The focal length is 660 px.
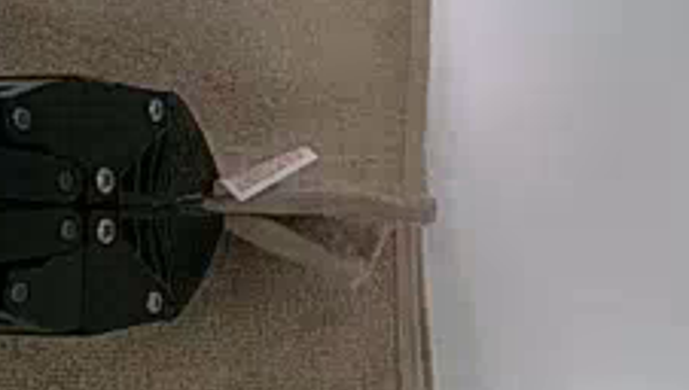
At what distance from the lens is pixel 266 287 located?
25.0 cm

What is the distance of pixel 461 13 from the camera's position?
0.343 m

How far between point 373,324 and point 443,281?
0.037m

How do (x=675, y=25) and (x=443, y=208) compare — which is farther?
(x=675, y=25)

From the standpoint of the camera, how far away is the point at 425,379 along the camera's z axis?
249mm

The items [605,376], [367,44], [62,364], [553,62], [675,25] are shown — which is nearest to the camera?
[62,364]

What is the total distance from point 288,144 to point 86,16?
0.092 m

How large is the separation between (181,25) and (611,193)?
0.702 ft

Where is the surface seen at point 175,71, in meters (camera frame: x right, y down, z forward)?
(-0.066, -0.049, 0.276)

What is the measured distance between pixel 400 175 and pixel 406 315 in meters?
0.061

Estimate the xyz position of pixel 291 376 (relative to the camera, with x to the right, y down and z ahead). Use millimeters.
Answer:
(-18, 64, 237)

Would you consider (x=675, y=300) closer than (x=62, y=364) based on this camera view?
No

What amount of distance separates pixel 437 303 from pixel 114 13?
173mm

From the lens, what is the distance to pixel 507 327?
0.270 meters

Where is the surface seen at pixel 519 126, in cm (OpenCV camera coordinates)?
(8.7, -3.4, 32.0)

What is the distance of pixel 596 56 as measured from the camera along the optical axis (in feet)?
1.181

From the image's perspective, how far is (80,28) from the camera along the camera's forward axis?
0.273 meters

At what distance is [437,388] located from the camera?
25.0cm

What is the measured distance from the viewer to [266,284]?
0.250 m

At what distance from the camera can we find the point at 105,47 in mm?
272

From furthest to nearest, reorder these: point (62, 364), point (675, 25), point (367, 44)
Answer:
point (675, 25) > point (367, 44) > point (62, 364)

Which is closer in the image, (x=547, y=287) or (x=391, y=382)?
(x=391, y=382)

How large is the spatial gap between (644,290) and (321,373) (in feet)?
0.529
